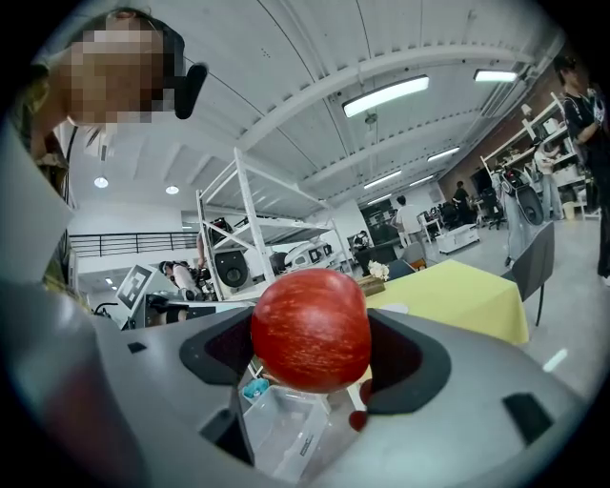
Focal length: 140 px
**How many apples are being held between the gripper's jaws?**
One

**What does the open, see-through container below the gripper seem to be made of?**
Clear plastic

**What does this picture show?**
A wide-angle view of a gripper holding a red apple in a large workshop-like room with shelves, a covered table and several people.

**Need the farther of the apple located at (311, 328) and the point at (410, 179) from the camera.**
The point at (410, 179).

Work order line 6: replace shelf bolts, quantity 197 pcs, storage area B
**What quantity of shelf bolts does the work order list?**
197 pcs

